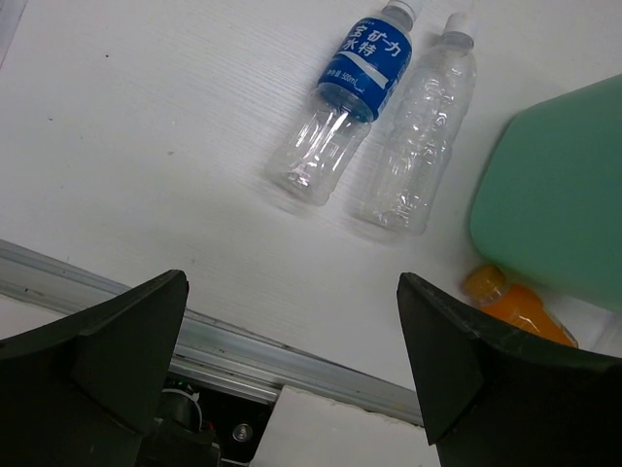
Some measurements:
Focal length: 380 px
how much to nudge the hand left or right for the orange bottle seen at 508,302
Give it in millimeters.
215 mm right to line up with the orange bottle seen at 508,302.

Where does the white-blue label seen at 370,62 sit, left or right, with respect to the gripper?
I'd say right.

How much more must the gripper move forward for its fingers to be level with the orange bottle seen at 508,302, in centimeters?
11.5 cm ahead.

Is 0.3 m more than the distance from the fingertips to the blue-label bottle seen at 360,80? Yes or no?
yes

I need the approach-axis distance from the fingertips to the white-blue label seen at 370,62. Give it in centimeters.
It's 23.3 cm.

